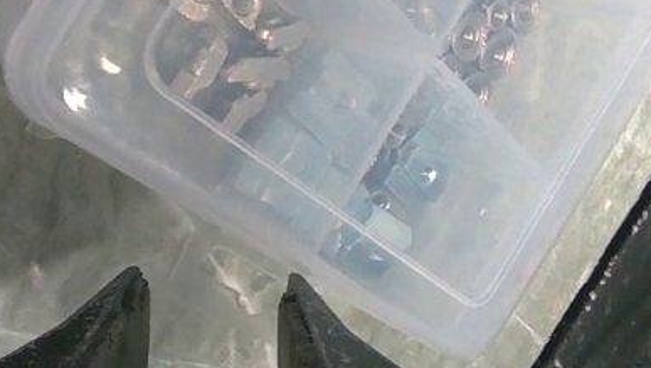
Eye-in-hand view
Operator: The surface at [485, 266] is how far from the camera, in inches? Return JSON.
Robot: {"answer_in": 7.2}
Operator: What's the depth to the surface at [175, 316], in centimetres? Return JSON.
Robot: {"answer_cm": 17.6}
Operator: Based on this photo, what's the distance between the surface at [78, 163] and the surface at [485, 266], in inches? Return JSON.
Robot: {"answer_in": 3.9}
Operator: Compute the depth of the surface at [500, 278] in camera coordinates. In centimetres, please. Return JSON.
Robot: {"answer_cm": 18.3}
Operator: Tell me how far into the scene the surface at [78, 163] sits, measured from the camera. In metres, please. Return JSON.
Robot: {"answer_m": 0.148}
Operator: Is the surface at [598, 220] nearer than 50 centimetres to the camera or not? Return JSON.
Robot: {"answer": true}
